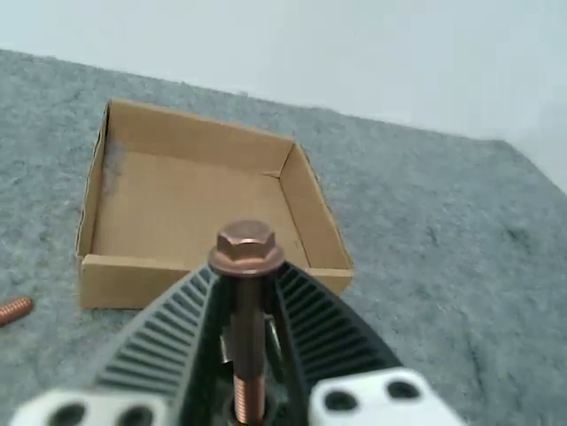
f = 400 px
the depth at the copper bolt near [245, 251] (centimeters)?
11.1cm
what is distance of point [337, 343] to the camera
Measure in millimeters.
87mm
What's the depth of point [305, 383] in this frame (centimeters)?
7.9cm
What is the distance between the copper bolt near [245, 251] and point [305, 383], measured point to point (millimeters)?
41mm
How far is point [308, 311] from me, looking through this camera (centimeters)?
9.8cm
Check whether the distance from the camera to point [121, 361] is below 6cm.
nope
